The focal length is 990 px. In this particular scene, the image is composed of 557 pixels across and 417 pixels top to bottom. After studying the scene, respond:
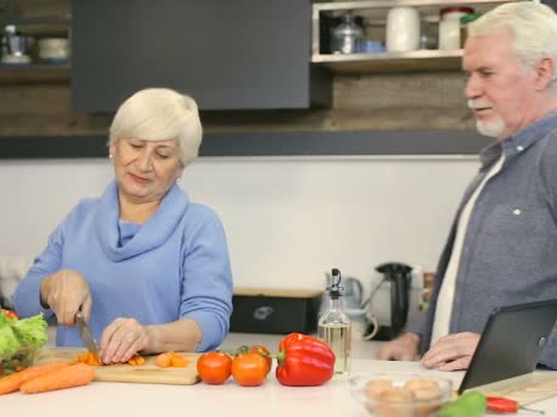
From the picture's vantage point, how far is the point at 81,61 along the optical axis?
353 centimetres

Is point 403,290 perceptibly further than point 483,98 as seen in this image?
Yes

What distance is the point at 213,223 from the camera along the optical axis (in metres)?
2.35

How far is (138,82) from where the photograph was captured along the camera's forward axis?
3.48 meters

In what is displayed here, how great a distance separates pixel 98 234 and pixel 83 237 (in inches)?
1.6

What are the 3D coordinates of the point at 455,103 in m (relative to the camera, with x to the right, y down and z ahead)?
(0.64, -0.38, 3.57)

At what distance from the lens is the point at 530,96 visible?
2.27 m

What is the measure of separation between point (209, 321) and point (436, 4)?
157 cm

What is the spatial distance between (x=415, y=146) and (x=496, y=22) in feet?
4.22

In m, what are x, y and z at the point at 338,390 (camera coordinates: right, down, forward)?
(0.11, 0.33, 1.80)

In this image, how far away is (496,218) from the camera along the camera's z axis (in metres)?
2.23

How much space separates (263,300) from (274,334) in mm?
125

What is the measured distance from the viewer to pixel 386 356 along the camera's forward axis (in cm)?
236

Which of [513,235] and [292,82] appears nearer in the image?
[513,235]

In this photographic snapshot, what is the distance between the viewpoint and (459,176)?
3.55 meters

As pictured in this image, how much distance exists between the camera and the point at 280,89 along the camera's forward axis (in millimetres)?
3352

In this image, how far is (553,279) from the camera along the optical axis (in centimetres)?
215

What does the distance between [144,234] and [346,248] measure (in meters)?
1.49

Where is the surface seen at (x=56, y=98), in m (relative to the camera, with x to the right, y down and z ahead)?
(-0.89, -0.45, 4.00)

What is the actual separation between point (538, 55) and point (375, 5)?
3.74 feet

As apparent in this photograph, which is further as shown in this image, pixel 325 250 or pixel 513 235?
pixel 325 250
